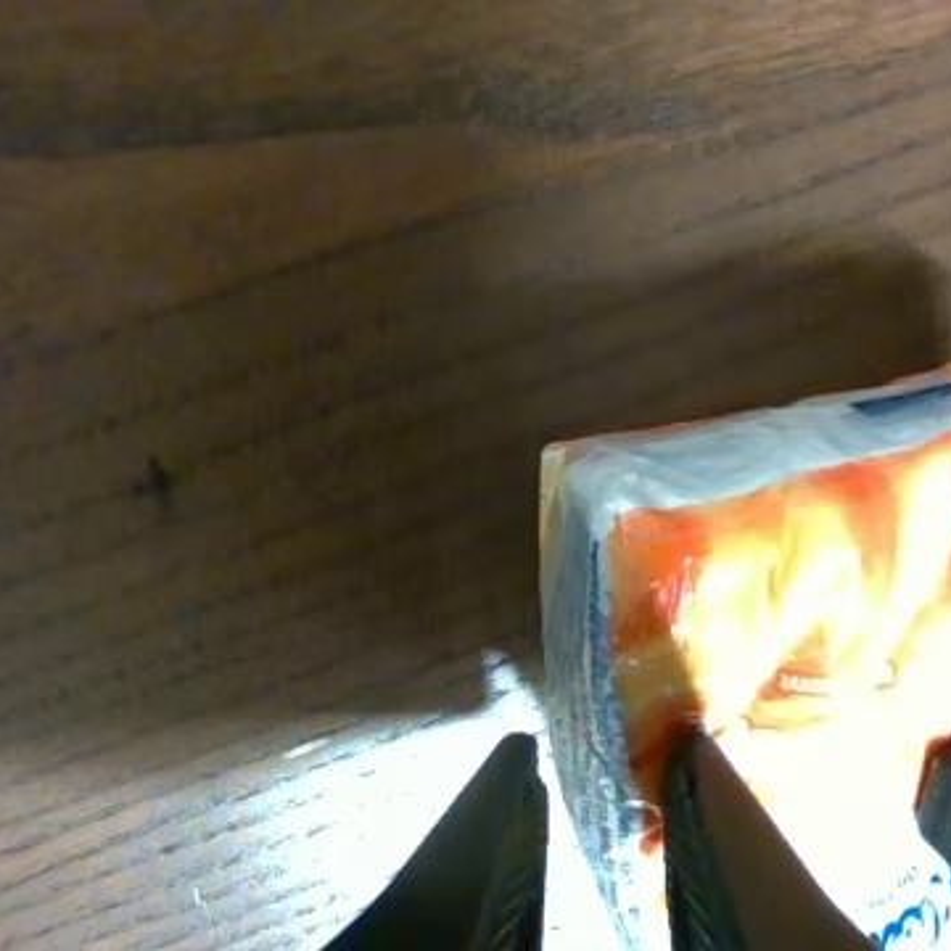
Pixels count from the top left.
Q1. pointing at the orange-and-white packet seen at (825, 582): required horizontal and vertical move
Measure in meters. Format: JSON Count right and down as positive.
A1. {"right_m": 0.024, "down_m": -0.026}

